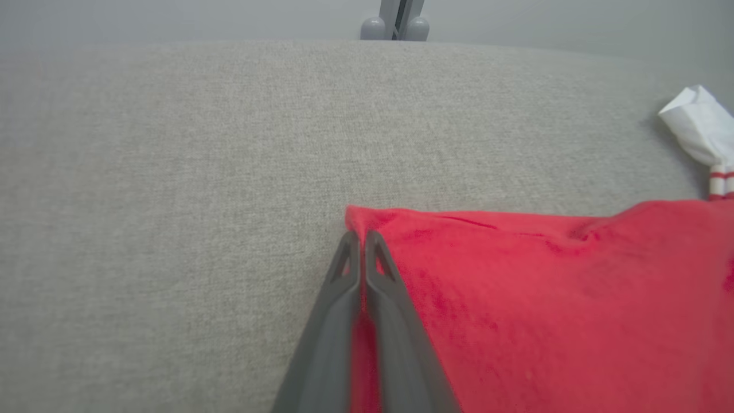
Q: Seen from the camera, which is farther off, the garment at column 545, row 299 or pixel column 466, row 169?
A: pixel column 466, row 169
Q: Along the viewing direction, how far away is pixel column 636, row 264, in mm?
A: ~120 millimeters
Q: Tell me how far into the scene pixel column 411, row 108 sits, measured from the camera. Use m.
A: ~0.17 meters
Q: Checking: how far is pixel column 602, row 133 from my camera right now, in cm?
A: ~18 centimeters
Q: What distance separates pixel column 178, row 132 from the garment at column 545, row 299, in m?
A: ~0.18 meters
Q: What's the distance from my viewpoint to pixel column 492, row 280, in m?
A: ~0.11 meters
